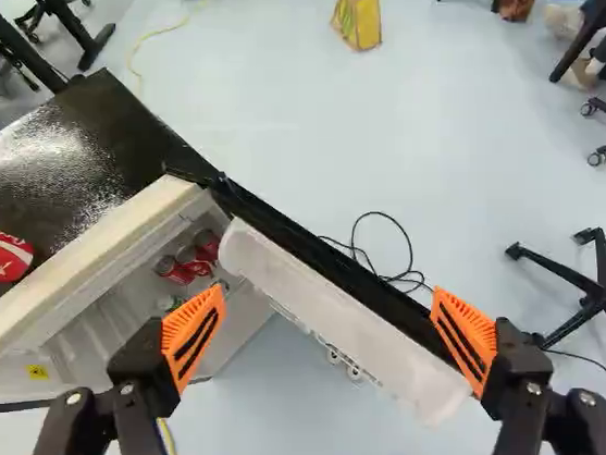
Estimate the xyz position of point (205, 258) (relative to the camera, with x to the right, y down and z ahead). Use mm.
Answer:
(-255, 83, 709)

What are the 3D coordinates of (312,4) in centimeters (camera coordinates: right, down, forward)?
(8.6, -184.0, 219.3)

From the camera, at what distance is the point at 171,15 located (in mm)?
2334

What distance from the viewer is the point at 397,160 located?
1374 mm

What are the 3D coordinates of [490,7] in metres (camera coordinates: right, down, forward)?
(1.508, -1.784, 1.974)

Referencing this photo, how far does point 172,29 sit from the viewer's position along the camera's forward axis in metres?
2.220

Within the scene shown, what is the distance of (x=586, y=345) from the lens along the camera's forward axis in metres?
0.874

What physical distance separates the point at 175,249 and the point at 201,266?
75mm

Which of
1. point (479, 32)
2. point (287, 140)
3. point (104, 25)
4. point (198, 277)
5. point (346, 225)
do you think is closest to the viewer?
point (198, 277)

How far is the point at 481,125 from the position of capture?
1.416m

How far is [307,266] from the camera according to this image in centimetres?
33.4

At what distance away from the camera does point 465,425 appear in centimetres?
82.4

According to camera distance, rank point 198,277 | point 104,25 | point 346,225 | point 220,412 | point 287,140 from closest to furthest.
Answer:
point 198,277
point 220,412
point 346,225
point 287,140
point 104,25

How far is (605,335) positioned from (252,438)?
4.591 feet

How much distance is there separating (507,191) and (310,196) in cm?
99.3

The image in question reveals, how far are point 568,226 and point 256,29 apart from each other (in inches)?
95.49

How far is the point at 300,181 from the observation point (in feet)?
4.544

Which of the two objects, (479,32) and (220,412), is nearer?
(220,412)

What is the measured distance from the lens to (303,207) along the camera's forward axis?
1312mm

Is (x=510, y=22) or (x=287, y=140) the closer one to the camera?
(x=287, y=140)

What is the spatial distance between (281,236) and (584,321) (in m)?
1.187

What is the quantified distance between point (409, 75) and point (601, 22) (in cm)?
107.4
